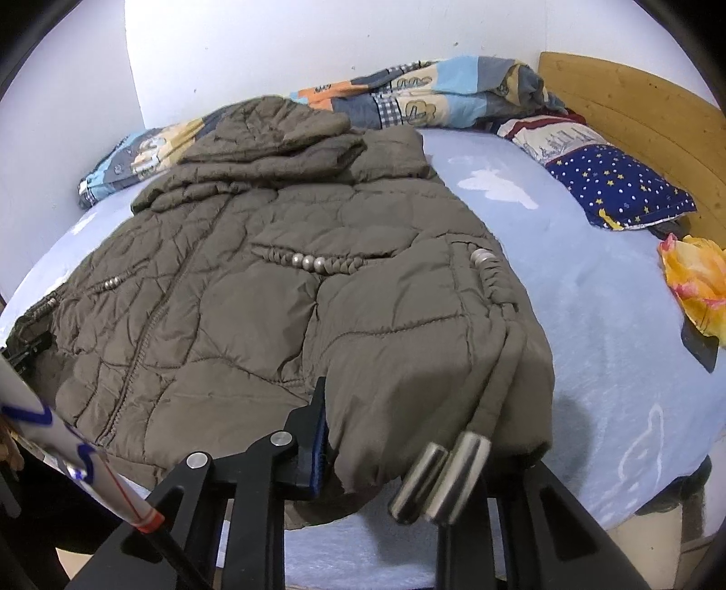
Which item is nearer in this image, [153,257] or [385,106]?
[153,257]

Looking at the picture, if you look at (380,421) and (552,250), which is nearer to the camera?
(380,421)

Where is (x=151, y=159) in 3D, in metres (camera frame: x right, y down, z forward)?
(-0.699, -0.468, 0.649)

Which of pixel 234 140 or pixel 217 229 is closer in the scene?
pixel 217 229

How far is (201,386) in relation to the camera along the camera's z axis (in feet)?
0.460

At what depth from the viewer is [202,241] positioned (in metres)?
0.249

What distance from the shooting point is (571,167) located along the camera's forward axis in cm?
42.5

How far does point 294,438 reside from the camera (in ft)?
0.226

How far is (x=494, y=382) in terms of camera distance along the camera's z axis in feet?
0.207

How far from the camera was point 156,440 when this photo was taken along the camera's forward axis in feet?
0.367

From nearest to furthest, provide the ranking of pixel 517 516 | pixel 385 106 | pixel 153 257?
pixel 517 516, pixel 153 257, pixel 385 106

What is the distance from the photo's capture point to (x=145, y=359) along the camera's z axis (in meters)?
0.154

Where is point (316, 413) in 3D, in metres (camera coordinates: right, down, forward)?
(-0.014, 0.037, 0.080)

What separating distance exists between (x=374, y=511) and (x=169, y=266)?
0.876 feet

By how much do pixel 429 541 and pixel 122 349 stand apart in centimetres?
25.3

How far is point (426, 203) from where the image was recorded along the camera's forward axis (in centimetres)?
25.3

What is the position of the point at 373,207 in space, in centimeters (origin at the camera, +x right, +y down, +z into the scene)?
(1.0, -8.4, 25.9)

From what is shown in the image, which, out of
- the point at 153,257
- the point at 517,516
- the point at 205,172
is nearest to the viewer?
the point at 517,516

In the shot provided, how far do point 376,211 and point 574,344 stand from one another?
20.9cm

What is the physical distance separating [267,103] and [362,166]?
0.262m

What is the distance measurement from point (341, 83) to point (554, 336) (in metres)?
0.919

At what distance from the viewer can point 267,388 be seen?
143mm

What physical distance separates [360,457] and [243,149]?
0.385 metres
